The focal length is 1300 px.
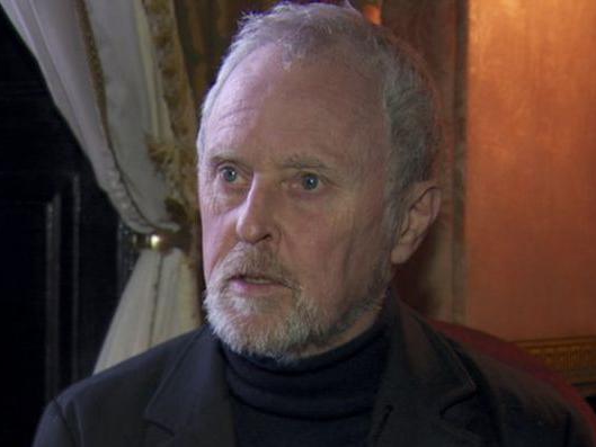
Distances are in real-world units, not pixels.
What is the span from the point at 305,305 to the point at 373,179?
0.22 metres

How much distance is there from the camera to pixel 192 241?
288cm

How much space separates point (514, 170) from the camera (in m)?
3.69

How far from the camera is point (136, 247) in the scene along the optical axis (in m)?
2.91

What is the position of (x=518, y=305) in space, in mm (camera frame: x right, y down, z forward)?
(631, 235, 3734)

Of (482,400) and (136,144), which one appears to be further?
(136,144)

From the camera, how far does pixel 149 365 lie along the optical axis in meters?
2.00

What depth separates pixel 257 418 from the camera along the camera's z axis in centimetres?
189

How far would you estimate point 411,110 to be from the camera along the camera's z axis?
1928 mm

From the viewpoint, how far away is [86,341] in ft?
10.1

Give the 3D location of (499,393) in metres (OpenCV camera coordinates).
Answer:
(0.30, 0.25, 1.95)

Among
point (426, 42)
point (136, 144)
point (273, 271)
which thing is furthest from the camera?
point (426, 42)

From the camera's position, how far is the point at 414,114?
1.93 metres

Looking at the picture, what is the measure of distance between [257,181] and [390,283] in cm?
33

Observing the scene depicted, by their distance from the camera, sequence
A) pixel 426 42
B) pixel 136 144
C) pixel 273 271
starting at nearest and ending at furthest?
pixel 273 271, pixel 136 144, pixel 426 42

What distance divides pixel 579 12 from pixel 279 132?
2.30 m

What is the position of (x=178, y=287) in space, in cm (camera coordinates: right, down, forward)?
(-26, 14, 287)

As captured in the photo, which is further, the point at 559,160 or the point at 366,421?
the point at 559,160

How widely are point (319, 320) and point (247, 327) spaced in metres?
0.10

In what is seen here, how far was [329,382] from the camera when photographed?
1.87 m

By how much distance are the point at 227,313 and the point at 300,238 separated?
146mm

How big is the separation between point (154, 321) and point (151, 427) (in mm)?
963
